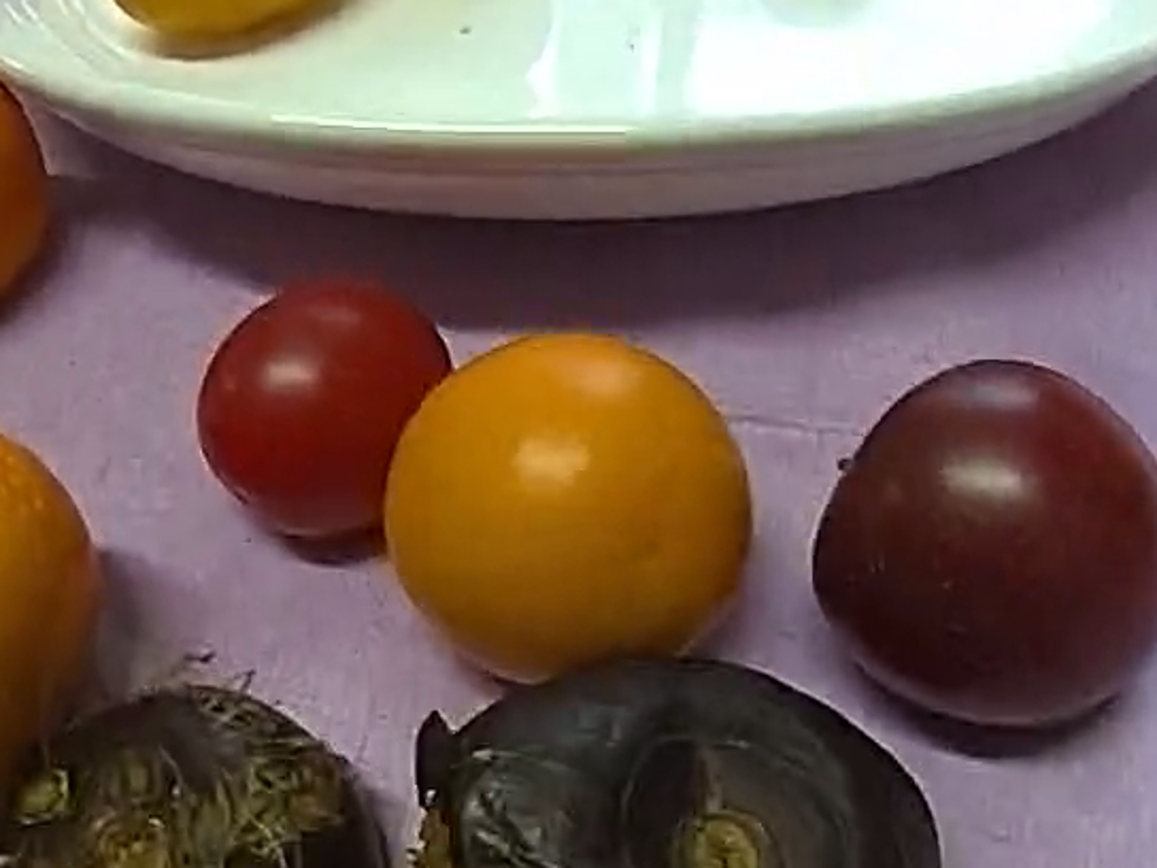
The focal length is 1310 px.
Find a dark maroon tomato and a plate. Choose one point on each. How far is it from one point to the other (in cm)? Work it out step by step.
Dark maroon tomato: pixel (994, 549), depth ~ 12.2 cm
Plate: pixel (651, 49), depth ~ 20.8 cm
Difference in the image plane ~ 9.5 cm
Depth difference = 20.8 - 12.2 = 8.6 cm
Total distance = sqrt(difference in the image plane**2 + depth difference**2) = sqrt(9.5**2 + 8.6**2) = 12.8 cm
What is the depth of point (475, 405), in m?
0.128
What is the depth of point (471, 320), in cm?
17.8
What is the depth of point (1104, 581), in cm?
12.2
